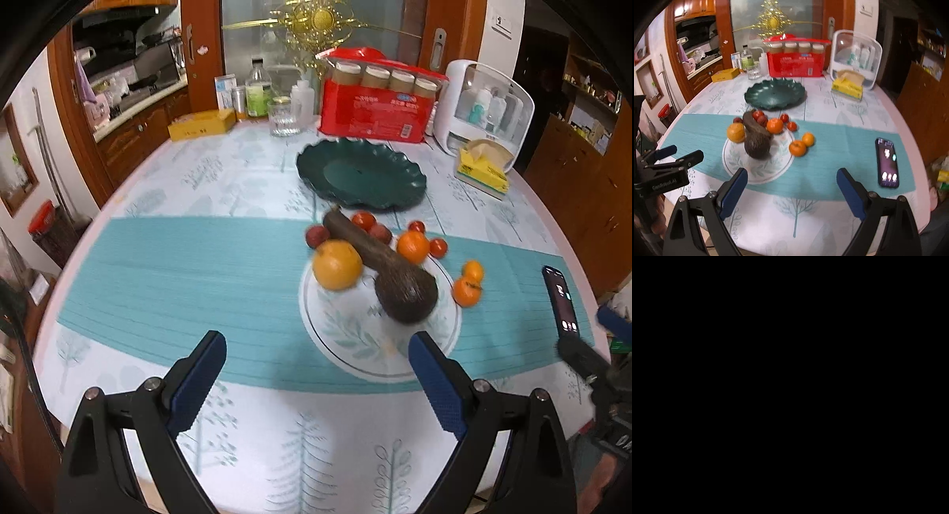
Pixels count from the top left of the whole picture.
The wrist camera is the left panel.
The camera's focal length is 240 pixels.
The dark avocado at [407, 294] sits 22.2 centimeters from the camera.
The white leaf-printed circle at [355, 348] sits 23.6 centimeters from the camera.
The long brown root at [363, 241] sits 28.2 centimeters from the camera.
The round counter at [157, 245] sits 30.6 centimeters from the camera.
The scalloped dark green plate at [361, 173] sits 41.9 centimeters from the camera.
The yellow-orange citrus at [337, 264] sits 24.6 centimeters from the camera.
